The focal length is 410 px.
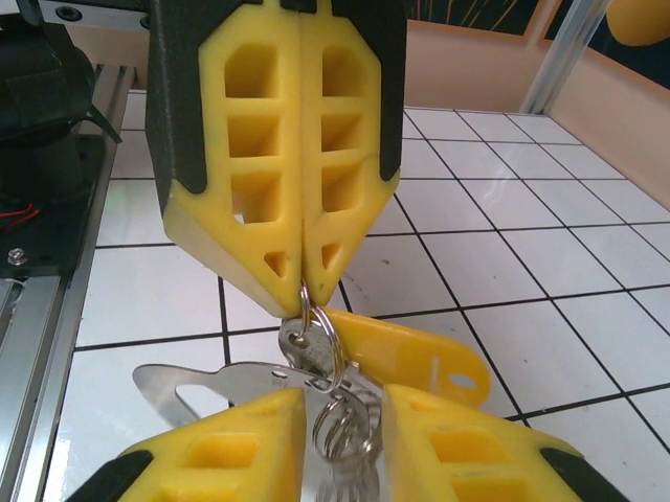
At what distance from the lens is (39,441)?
0.229m

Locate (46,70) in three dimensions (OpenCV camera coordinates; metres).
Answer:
(-0.199, -0.128, 0.283)

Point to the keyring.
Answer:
[316,333]

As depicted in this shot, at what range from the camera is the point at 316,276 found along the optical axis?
3.68 inches

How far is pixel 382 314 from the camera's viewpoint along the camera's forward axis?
1.124 feet

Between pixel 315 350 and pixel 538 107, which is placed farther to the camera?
pixel 538 107

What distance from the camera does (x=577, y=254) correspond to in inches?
17.83

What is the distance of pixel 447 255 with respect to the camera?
0.412 m

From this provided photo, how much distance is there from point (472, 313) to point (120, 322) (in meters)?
0.282

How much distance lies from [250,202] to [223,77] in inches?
1.10

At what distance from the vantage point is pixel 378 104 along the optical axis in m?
0.093

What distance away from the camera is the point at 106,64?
58.9 cm

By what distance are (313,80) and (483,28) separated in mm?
738

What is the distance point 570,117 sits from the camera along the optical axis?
29.91 inches

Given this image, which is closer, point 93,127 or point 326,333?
point 326,333

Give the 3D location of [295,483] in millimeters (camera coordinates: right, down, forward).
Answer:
(-7, 43, 77)

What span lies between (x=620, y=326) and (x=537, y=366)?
117 mm

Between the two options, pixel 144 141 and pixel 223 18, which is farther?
pixel 144 141
